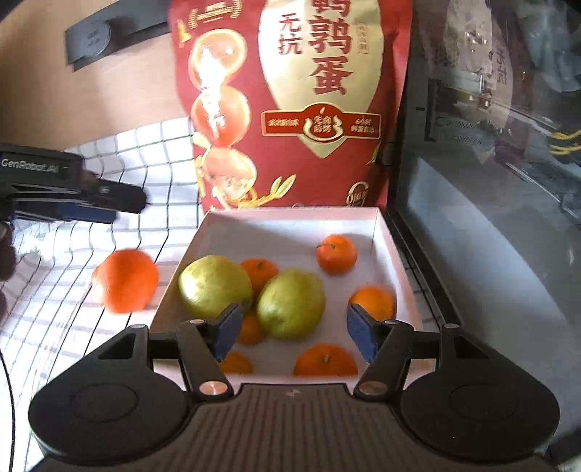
Relative to the camera, the tall red bag at pixel (291, 101) sits at a depth of 24 centimeters.
The photo places the checked cloth at pixel (120, 232) at a depth of 36 centimeters.
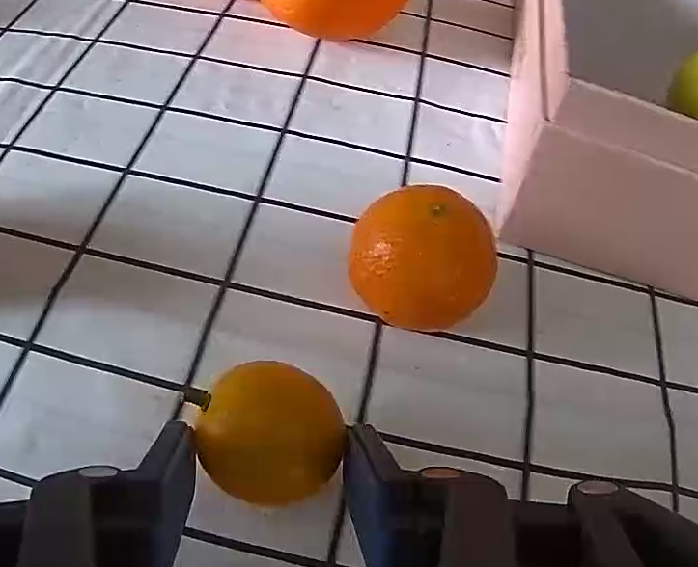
Relative to the camera, the small yellow-orange citrus at pixel (270, 433) sits at a depth of 13 centimeters.
The photo places the spot at (601, 45) at a depth of 36 centimeters.
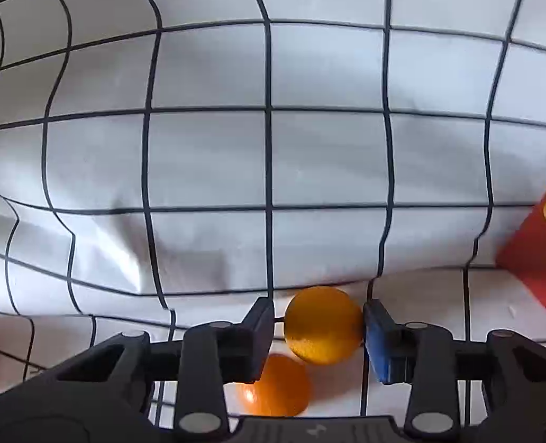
Relative to the camera, the spot at (180, 127) sits at a depth of 15 centimeters.
The photo places the checked cloth at pixel (258, 95) at a depth of 15 centimeters.
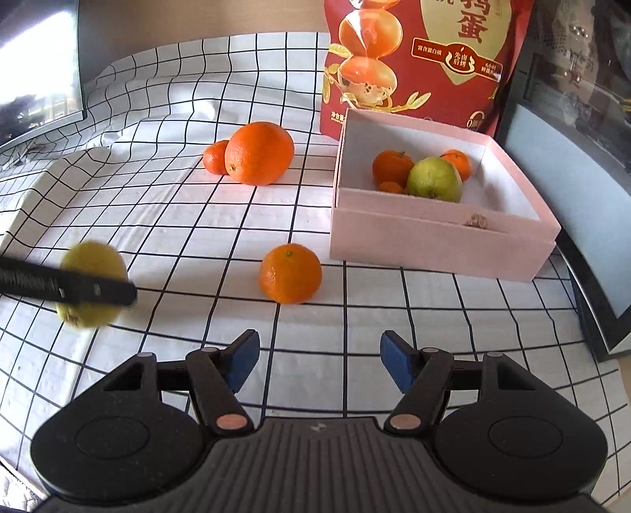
Relative to the camera, the white checked cloth at pixel (166, 205) sits at a depth of 29 centimeters.
The photo places the red snack bag at pixel (426, 59) at a depth of 28 centimeters.
